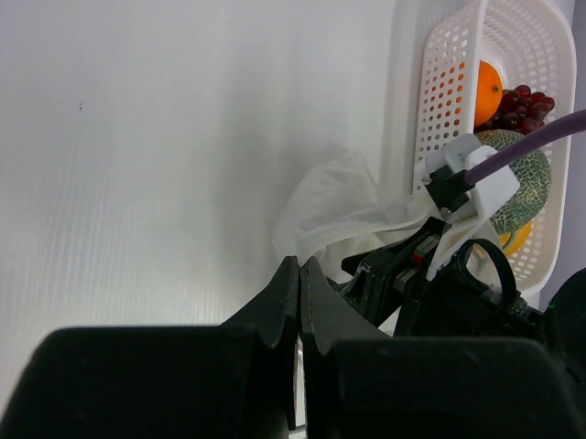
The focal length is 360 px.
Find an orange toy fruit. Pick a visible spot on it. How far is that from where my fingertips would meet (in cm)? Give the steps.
Where the fingertips would meet: at (299, 266), depth: about 14.9 cm
Orange toy fruit: at (489, 93), depth: about 38.3 cm
Ahead = object depth - fingertip depth = 38.3 - 14.9 = 23.4 cm
Right of the fingertips: about 20.7 cm
Down from the fingertips: about -15.6 cm
Total distance = sqrt(ahead^2 + right^2 + down^2) = sqrt(23.4^2 + 20.7^2 + (-15.6)^2) = 34.9 cm
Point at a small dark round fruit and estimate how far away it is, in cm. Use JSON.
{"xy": [524, 89], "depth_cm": 45.5}
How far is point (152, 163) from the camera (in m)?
0.268
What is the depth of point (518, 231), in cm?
44.1
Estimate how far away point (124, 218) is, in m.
0.260
